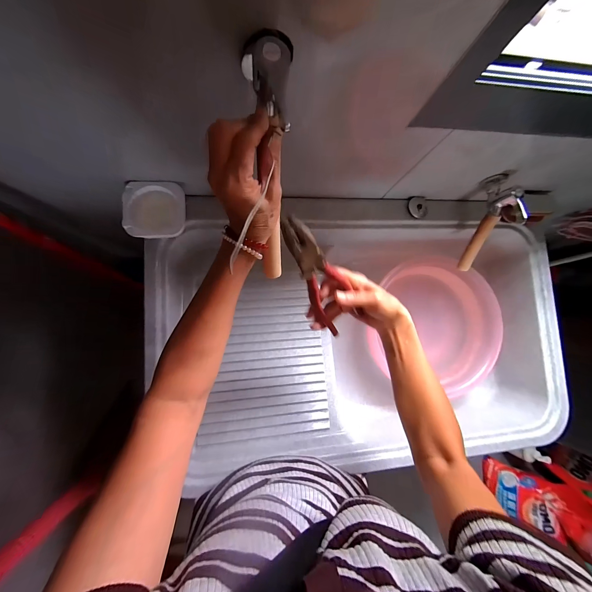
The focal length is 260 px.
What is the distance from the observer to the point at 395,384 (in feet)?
1.225

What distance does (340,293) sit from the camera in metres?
0.333

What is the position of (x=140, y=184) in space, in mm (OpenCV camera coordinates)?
(-269, -193, 441)

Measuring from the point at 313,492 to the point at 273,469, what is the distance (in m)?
0.081

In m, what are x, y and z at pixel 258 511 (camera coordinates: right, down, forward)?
(-0.038, 0.215, 0.256)

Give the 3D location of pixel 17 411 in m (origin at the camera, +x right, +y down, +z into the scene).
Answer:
(-0.645, 0.267, 0.592)

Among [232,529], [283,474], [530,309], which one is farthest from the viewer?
[530,309]

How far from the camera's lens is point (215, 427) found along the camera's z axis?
0.500 metres

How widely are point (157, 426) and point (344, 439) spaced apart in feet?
1.332

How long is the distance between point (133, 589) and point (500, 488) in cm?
195.2

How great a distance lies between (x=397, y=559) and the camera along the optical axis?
0.637ft

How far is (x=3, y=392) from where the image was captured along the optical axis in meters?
0.558

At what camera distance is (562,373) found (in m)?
0.587

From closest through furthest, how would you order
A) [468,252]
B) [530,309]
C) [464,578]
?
[464,578] < [468,252] < [530,309]

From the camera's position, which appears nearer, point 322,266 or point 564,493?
point 322,266

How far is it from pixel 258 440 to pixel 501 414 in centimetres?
65.8

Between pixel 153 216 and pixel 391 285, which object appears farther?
pixel 391 285

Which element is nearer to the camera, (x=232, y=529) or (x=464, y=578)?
(x=464, y=578)

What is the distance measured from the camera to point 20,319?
566 millimetres

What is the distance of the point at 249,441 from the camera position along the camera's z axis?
502 mm

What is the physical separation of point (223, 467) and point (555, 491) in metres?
1.712

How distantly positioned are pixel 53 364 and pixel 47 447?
0.224m

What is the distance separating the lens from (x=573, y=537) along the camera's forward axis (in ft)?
3.836
